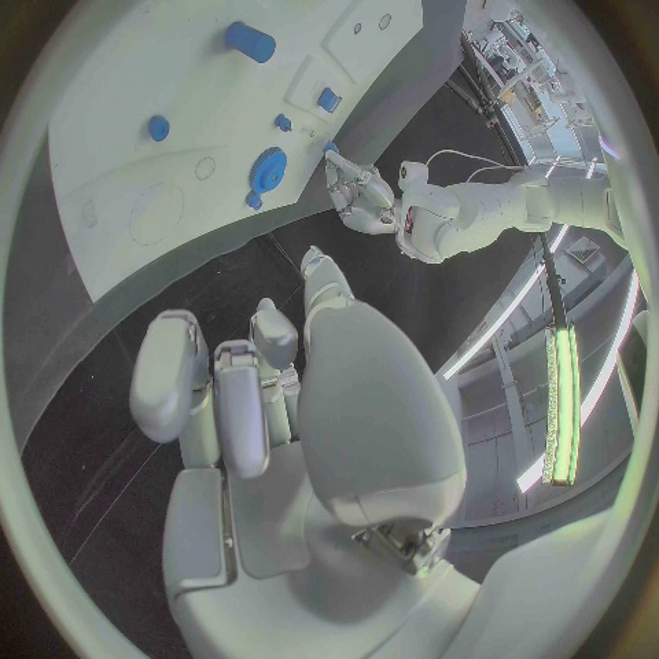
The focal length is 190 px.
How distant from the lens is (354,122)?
28.4cm

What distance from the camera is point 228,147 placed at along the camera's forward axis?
0.15 m

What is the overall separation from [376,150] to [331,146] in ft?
1.14

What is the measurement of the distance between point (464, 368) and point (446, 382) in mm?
587

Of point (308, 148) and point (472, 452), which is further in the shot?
point (472, 452)

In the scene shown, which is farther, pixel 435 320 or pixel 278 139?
pixel 435 320

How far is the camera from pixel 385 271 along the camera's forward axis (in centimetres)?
98.9

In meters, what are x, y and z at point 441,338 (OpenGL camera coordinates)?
(0.778, -0.047, -1.076)

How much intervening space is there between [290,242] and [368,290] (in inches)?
19.04

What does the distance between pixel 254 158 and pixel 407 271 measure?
0.97m

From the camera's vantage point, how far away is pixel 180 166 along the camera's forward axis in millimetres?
117

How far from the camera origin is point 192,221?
0.605ft

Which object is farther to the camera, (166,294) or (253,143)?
(166,294)

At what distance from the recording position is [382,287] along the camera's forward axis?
1022 mm

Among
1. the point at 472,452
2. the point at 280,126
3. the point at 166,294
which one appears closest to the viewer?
the point at 280,126

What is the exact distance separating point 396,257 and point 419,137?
0.52 m

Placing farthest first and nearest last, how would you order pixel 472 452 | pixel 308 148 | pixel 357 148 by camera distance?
pixel 472 452 → pixel 357 148 → pixel 308 148

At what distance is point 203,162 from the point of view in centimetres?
13.7

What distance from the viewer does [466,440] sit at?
226.0 cm

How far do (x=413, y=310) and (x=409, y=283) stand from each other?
14.1 centimetres

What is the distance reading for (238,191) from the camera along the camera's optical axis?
0.709 feet

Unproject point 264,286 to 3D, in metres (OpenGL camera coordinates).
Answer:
(-0.280, 0.165, -0.849)

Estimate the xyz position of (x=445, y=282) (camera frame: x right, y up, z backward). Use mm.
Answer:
(733, 228, -957)
